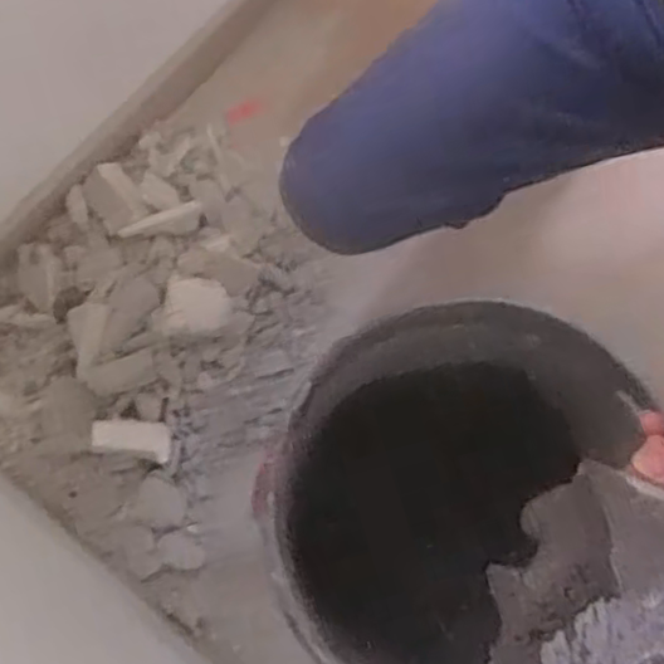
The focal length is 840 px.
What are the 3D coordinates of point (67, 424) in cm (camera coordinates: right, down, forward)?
(-29.3, 10.2, 93.1)

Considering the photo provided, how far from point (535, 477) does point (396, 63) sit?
0.379m

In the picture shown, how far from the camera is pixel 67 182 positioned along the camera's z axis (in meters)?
0.997

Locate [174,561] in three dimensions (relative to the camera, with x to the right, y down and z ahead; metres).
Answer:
(-0.173, 0.251, 0.925)

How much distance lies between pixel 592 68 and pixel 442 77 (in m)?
0.105

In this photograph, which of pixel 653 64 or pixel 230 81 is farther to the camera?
pixel 230 81

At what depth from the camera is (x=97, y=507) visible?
3.089ft

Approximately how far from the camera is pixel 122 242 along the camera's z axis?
99.5 centimetres

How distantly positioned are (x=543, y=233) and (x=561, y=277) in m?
0.060

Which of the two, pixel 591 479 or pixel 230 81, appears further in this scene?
pixel 230 81

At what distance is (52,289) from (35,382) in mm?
111

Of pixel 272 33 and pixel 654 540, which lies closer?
pixel 654 540

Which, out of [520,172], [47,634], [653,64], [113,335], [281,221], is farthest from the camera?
[281,221]

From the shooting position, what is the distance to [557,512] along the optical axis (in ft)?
1.270

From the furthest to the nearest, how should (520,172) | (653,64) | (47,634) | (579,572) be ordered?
(47,634) > (520,172) > (653,64) > (579,572)

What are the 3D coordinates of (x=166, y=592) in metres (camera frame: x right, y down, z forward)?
(-0.179, 0.282, 0.915)

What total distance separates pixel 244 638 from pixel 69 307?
41.7 centimetres

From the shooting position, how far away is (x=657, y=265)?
104.5 centimetres

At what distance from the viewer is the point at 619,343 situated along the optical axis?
103.9 cm

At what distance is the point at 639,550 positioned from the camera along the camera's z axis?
1.231ft

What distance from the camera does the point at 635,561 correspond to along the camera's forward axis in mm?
373

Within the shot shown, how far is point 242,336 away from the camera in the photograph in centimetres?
97.5

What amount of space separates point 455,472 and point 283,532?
0.216 metres
